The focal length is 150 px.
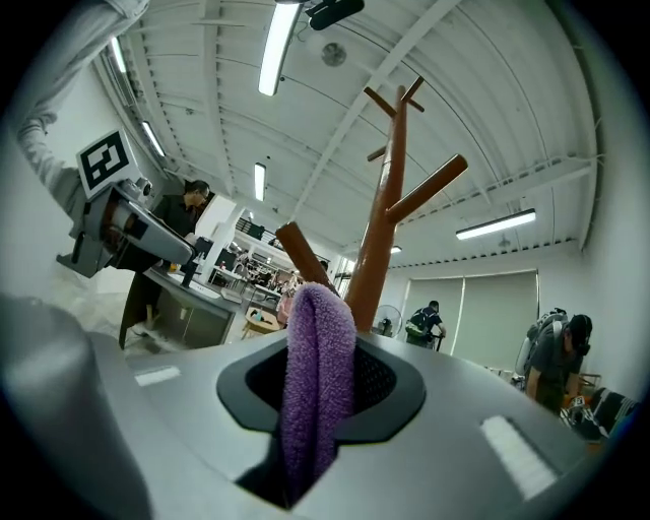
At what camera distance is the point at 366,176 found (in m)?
2.050

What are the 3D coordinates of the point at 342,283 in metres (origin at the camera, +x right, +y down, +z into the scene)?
(0.679, 1.127, 5.868)

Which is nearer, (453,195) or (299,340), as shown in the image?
(299,340)

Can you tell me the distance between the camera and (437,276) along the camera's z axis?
336.3cm

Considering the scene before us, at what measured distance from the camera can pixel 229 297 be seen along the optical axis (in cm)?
110.1

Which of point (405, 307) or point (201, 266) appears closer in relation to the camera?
point (201, 266)

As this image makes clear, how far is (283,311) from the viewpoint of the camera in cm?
341.5

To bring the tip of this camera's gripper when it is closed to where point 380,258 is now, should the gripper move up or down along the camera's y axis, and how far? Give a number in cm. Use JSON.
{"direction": "up", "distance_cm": 5.0}

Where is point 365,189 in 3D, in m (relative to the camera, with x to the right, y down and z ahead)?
(0.635, -1.043, 2.299)

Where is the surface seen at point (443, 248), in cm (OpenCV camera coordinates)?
(253.7, -14.0, 283.0)

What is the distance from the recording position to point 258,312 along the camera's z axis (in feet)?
6.539

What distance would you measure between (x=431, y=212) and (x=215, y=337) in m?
3.129

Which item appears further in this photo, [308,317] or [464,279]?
[464,279]

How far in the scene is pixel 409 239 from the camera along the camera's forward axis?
306.2cm

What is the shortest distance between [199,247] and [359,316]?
4.838 metres

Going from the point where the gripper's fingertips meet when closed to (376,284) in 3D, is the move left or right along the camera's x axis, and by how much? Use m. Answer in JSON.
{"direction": "right", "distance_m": 0.052}

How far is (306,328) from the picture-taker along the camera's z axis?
0.249ft

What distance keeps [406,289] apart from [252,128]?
16.532 feet

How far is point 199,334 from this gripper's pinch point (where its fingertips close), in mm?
1421

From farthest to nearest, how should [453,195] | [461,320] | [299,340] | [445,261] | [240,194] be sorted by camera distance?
[240,194]
[445,261]
[461,320]
[453,195]
[299,340]

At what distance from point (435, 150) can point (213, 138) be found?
11.503 ft

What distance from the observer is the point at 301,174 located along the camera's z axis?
245.0cm

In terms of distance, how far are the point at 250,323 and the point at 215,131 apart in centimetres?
302.7

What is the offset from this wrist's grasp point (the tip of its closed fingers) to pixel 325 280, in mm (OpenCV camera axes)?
(7, -33, 12)

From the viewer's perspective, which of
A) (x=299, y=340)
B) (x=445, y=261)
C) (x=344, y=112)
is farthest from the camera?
(x=445, y=261)

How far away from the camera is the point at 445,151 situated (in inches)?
48.77

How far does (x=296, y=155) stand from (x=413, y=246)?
3.026 metres
